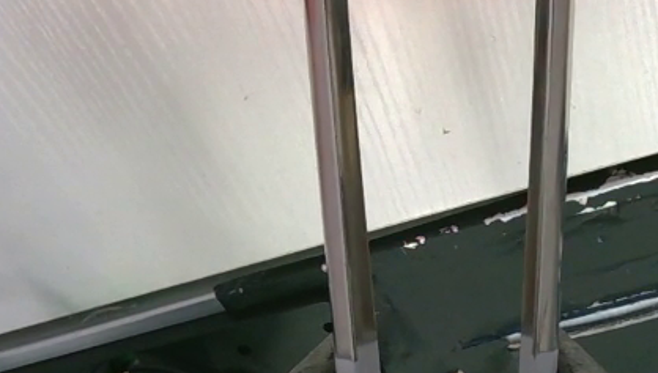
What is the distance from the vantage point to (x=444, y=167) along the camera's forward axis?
0.829ft

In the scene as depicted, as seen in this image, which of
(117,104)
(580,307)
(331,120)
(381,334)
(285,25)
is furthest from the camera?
(381,334)

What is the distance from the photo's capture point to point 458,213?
0.265 m

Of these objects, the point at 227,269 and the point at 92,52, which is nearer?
the point at 92,52

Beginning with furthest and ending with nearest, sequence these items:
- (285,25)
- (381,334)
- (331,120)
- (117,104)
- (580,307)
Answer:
(381,334) → (580,307) → (117,104) → (285,25) → (331,120)

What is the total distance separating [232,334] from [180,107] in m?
0.102

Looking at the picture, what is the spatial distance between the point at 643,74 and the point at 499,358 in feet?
0.455

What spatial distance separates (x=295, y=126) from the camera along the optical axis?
0.822ft

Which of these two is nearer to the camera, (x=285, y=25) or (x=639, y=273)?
(x=285, y=25)

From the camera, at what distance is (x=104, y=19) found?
0.238 meters

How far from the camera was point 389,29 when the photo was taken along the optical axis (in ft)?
0.747

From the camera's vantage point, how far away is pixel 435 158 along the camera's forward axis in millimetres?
251

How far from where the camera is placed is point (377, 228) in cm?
27.0

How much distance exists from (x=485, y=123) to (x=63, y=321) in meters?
0.200

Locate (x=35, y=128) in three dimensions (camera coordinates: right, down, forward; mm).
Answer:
(-100, -19, 262)

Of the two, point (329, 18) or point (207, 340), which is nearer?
point (329, 18)

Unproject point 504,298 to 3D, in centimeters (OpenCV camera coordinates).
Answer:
(7.4, 4.7, 27.9)

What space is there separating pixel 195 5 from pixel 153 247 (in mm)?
101

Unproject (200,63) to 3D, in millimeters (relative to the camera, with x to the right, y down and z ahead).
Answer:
(-41, -40, 242)

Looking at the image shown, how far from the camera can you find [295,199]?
0.876 feet

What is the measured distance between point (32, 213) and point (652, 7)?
0.776ft

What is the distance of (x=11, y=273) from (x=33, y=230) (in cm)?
2.6

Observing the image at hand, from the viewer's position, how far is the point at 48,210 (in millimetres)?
280
